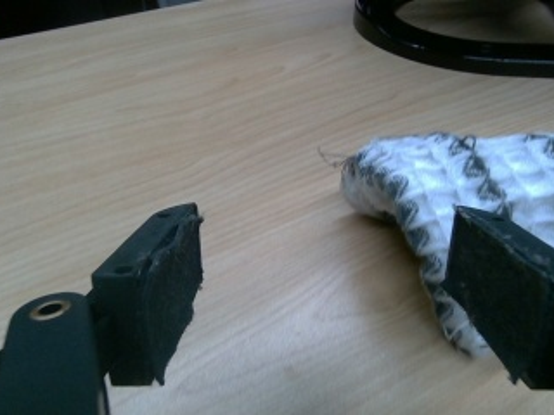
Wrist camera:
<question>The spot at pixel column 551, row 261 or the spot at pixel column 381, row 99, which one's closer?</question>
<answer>the spot at pixel column 551, row 261</answer>
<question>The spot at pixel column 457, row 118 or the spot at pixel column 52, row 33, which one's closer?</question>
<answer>the spot at pixel column 457, row 118</answer>
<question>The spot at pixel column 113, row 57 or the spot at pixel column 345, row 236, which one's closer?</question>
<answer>the spot at pixel column 345, row 236</answer>
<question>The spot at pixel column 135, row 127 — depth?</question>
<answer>26.9 cm</answer>
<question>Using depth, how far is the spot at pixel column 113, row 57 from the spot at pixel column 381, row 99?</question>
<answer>25.9 cm</answer>
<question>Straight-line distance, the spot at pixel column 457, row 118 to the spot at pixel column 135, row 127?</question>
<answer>22.5 cm</answer>
